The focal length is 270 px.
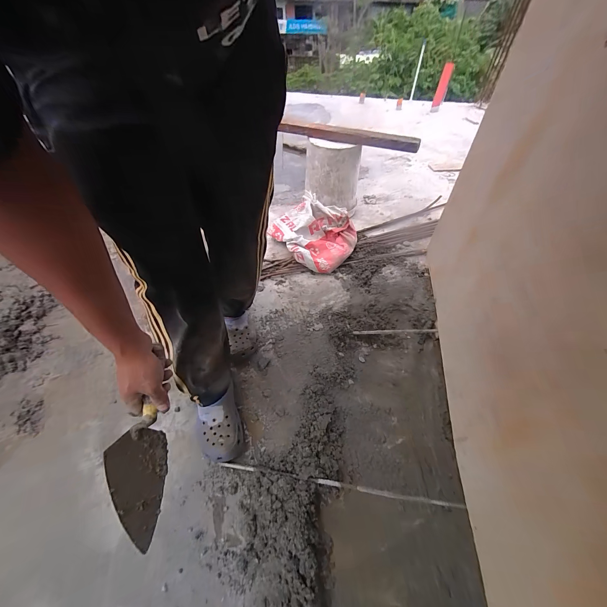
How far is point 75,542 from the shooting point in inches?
23.64

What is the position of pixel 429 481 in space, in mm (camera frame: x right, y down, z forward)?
(327, 461, 687)

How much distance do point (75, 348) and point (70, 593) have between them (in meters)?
0.645

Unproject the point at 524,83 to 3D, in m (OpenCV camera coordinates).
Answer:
(0.485, -0.483, 0.583)

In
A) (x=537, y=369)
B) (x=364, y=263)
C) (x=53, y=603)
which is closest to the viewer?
(x=537, y=369)

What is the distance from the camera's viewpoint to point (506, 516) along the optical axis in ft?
1.502

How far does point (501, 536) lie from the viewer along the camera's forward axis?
1.516 feet

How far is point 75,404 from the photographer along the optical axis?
2.604 ft

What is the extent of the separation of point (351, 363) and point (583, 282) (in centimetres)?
61.2

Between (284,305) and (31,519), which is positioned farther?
(284,305)

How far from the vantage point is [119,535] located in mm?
611

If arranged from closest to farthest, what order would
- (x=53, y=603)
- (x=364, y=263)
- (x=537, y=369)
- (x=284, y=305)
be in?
1. (x=537, y=369)
2. (x=53, y=603)
3. (x=284, y=305)
4. (x=364, y=263)

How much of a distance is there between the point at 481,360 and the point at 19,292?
1481 mm

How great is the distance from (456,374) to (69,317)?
1308 mm

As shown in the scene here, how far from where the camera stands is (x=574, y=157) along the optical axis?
44.6 cm

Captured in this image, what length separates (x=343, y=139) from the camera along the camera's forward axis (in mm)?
1215

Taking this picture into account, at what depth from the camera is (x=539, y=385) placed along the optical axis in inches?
17.73

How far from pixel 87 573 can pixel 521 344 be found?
100.1cm

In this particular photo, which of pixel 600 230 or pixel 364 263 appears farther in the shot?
pixel 364 263

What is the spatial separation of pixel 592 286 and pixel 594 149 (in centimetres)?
22.0

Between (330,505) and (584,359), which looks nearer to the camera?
(584,359)

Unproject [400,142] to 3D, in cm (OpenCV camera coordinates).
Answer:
(41.1, -67.8, 112.2)

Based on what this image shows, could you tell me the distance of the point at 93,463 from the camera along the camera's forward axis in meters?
0.713
